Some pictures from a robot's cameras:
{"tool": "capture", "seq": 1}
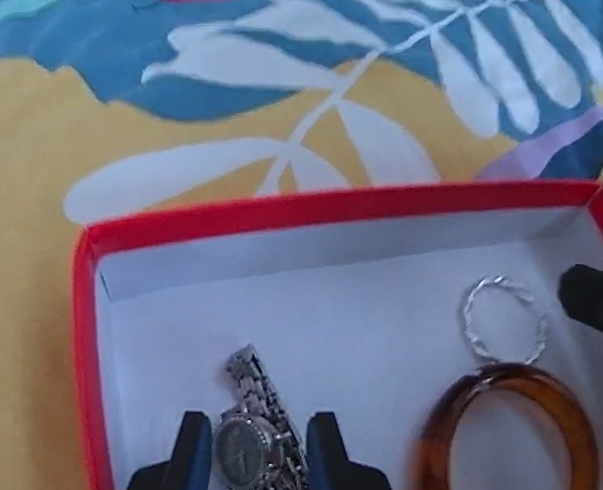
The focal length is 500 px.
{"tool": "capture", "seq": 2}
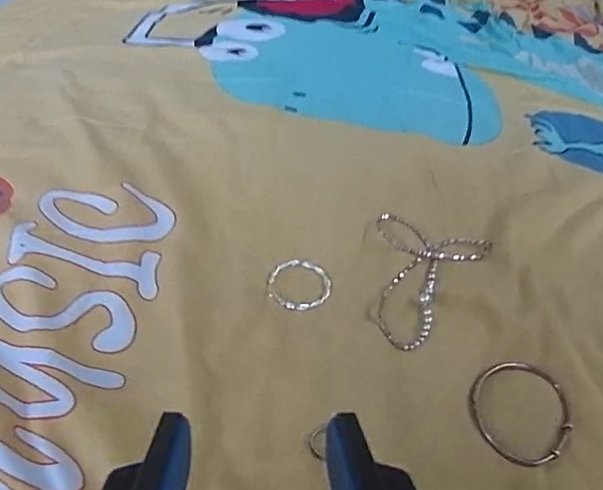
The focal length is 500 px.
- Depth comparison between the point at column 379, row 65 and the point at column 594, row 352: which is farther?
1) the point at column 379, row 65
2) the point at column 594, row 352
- 1
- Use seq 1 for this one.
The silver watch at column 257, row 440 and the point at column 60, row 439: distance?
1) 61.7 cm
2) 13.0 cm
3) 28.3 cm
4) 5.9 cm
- 4
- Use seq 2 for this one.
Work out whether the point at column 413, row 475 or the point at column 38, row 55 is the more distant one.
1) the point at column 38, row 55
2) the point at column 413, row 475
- 1
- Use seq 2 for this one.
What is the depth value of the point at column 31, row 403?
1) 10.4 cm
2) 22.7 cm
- 2
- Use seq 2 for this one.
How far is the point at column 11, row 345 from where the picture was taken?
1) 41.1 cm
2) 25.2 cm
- 2
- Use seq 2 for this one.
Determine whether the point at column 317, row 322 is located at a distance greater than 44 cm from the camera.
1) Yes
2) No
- 2
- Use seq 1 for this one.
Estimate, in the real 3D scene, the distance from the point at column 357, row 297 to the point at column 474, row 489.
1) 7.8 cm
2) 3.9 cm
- 1
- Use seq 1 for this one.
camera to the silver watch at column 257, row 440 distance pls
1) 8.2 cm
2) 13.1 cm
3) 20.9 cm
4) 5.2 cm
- 2
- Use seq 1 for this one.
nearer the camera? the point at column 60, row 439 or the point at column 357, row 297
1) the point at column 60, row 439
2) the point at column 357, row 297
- 1
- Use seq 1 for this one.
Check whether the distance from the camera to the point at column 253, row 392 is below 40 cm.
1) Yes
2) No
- 1
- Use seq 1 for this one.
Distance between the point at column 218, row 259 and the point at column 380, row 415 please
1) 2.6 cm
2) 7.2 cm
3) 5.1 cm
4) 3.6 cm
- 2
